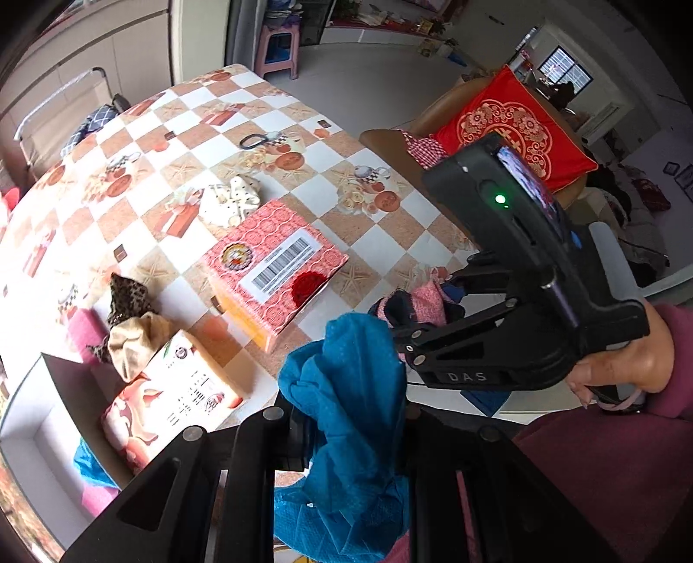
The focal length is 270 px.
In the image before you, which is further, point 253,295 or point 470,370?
point 253,295

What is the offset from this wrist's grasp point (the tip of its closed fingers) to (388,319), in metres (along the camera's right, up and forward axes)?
(0.036, 0.017, 0.061)

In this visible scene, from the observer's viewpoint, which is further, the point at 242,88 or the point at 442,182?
the point at 242,88

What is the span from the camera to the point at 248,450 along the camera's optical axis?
0.204 ft

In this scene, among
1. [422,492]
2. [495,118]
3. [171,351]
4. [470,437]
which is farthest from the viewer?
[495,118]

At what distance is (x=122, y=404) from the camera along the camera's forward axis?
179 mm

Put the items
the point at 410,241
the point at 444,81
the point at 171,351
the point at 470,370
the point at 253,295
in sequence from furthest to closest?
1. the point at 444,81
2. the point at 410,241
3. the point at 171,351
4. the point at 253,295
5. the point at 470,370

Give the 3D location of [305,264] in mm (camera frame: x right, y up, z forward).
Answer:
(-24, 22, 183)

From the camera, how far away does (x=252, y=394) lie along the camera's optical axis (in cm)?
28.1

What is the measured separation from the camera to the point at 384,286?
37.1cm

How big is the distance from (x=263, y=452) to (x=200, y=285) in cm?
29.0

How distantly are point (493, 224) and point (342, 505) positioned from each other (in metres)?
0.110

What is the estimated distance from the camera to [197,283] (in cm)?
30.0

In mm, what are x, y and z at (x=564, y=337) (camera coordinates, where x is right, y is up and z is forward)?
(89, -16, 77)

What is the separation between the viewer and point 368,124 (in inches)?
53.09

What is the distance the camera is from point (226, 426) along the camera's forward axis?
260mm

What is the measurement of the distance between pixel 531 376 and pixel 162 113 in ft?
2.153

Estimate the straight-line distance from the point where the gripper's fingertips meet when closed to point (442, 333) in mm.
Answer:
61

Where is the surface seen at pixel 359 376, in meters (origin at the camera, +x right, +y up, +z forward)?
(0.006, -0.026, 0.084)

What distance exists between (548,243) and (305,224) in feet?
0.530

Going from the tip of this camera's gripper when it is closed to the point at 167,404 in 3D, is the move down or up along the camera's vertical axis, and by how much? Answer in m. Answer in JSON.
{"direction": "down", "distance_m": 0.066}

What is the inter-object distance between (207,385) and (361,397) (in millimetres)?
191

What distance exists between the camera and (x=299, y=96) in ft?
4.222

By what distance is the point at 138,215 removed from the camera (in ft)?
0.979

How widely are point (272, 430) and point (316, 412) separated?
16 mm

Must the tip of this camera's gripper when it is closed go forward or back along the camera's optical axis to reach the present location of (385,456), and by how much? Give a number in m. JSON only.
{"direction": "back", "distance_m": 0.059}

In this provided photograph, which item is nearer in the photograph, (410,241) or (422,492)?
(422,492)
